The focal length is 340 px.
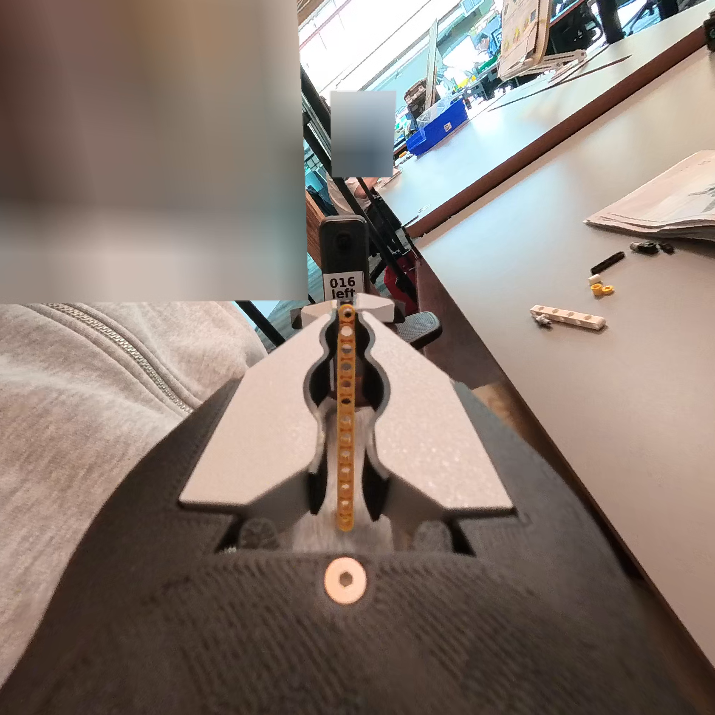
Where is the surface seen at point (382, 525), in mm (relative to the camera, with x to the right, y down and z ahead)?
(13, 89, 186)

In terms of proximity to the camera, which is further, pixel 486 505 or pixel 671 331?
pixel 671 331

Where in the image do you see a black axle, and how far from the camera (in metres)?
(607, 263), 0.327 metres

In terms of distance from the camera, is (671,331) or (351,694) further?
(671,331)

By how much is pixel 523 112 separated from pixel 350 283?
3.481 ft

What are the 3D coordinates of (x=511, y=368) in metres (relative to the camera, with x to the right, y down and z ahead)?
(0.136, 0.009, 0.309)

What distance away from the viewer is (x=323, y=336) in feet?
0.372

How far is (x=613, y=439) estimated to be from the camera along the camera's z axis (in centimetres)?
21.5

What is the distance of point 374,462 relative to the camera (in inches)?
2.87

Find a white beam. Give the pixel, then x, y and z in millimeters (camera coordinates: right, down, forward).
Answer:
(569, 318), at (182, -34, 300)

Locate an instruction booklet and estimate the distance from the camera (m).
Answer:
[690, 201], 0.315 m

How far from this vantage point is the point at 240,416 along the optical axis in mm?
82

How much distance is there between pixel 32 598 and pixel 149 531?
9.3cm

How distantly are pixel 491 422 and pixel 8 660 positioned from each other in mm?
155

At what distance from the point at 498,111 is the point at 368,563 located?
1.700 m

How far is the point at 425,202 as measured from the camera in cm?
88.0

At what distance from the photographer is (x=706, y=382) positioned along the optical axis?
0.679 ft

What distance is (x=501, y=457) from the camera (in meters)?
0.075

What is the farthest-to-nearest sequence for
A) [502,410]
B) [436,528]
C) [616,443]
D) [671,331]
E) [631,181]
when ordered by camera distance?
[631,181] → [502,410] → [671,331] → [616,443] → [436,528]

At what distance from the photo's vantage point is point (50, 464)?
124 millimetres
